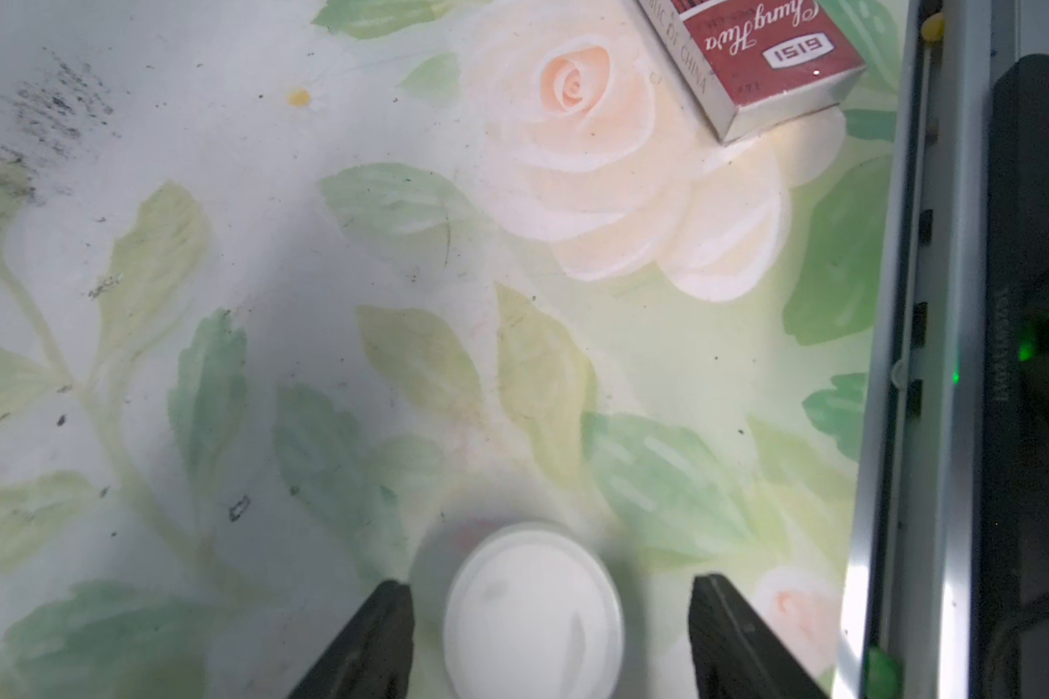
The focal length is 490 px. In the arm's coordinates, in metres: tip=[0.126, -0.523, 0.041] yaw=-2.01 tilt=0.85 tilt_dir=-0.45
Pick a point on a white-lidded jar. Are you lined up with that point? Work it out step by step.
White-lidded jar: pixel (534, 619)
Where the gripper would land if lowered straight down: (552, 584)
Offset right in the picture ≈ -0.003 m
Offset up in the picture ≈ -0.005 m
Picture right, in the arm's axes = (cos(yaw), sin(yaw)) = (cos(-2.01), sin(-2.01)) = (-0.425, -0.905)
Picture up, in the arm's axes = (-sin(yaw), cos(yaw)) = (0.905, -0.425)
Move = offset right × picture right + offset up × picture up = -0.003 × (-0.425, -0.905) + (-0.005) × (0.905, -0.425) = (-0.003, 0.005) m
New position = tip + move = (0.126, -0.523) + (-0.003, 0.005) = (0.123, -0.518) m
Length of the move = √((-0.003)² + 0.005²) = 0.006 m
Lined up (within 0.02 m)? 0.006 < 0.02, so yes
